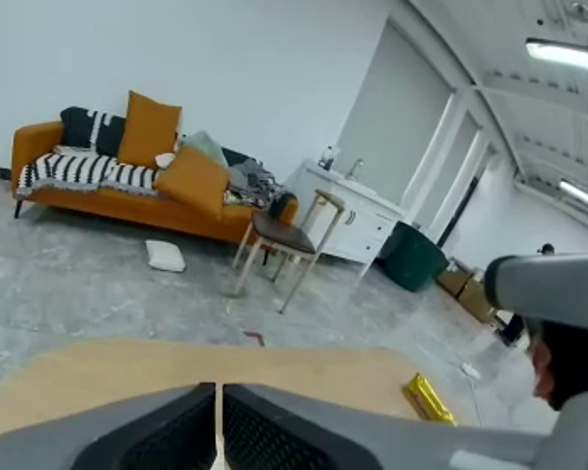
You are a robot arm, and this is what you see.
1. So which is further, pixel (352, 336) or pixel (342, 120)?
Pixel (342, 120)
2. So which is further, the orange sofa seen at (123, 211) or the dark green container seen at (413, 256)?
The dark green container
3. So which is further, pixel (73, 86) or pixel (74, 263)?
Pixel (73, 86)
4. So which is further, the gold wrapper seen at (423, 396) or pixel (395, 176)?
Pixel (395, 176)
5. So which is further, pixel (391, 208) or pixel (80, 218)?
Pixel (391, 208)
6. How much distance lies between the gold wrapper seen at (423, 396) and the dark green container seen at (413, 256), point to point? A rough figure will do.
2.7 meters
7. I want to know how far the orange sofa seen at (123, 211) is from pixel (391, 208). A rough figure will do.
2.2 meters
